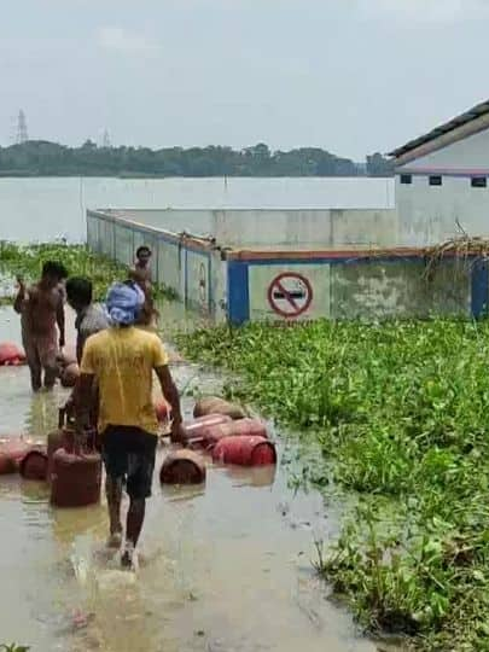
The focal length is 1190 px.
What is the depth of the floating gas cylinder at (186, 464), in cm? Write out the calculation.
Edge pixels: (159, 468), (207, 468)
Real span: about 34.4 cm
Span in the image = 207 - 159 = 48 px
Depth = focal length * real span / span in the image = 1190 * 34.4 / 48 = 852.8 cm
